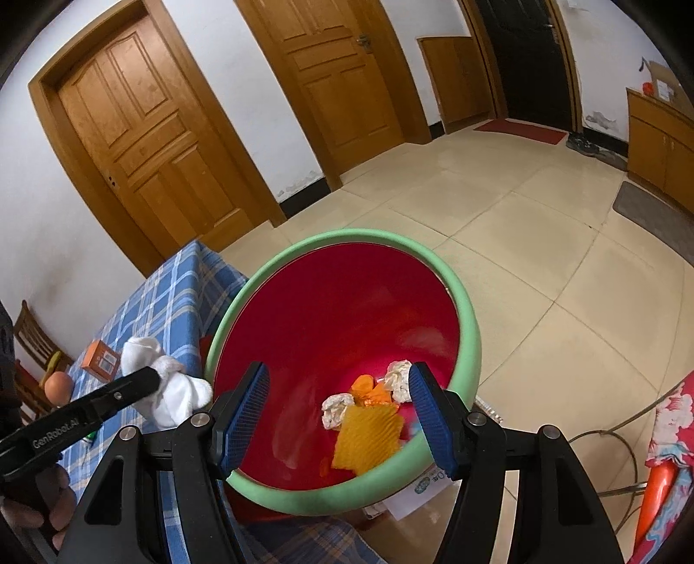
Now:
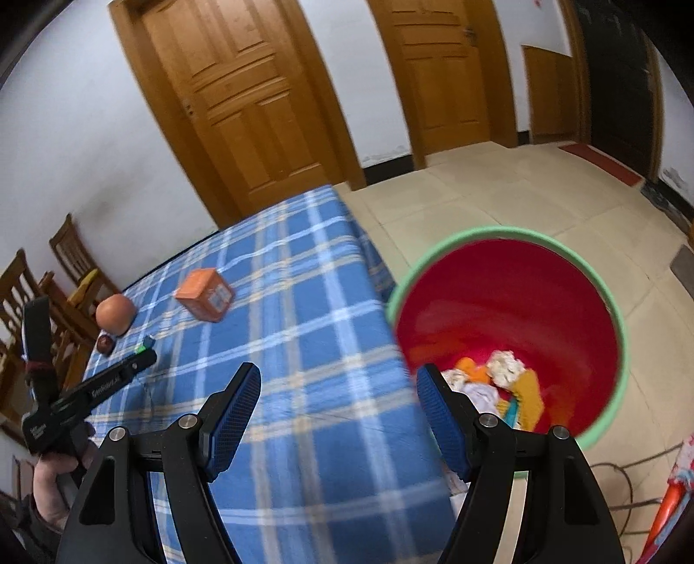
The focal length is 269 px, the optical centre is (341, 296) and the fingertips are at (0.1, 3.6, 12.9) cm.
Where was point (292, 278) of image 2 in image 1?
[149, 337]
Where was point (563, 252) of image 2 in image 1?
[393, 242]
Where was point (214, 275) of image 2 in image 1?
[99, 345]
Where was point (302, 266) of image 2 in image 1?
[156, 325]
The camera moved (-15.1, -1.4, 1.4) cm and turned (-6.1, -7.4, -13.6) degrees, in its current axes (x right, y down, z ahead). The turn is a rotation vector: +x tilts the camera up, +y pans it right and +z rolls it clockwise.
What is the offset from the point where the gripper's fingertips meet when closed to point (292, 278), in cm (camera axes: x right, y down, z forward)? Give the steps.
In image 1: (149, 337)
Lens distortion: too large to triangulate
Estimated depth ≈ 28.2 cm
Right of the camera = (x - centre x) · depth / focal length = (292 - 341) · 28.2 / 269 = -5.1 cm
Down from the camera = (y - centre y) · depth / focal length = (278 - 296) · 28.2 / 269 = -1.9 cm
Offset = (right, down, depth) - fingertips = (-5.1, -1.9, 28.2) - (0.1, 3.6, 12.9) = (-5.2, -5.5, 15.3) cm
Would the fingertips close on that exact spot? no
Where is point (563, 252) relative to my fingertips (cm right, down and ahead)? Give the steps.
In image 1: (393, 242)
Lens distortion: too large to triangulate
Estimated depth ≈ 20.7 cm
Right of the camera ≈ 23.4 cm
Down from the camera ≈ -4.7 cm
Offset = (right, down, depth) - fingertips = (23.4, -4.7, 20.7) - (0.1, 3.6, 12.9) = (23.3, -8.3, 7.8) cm
Would the fingertips close on that exact spot? no
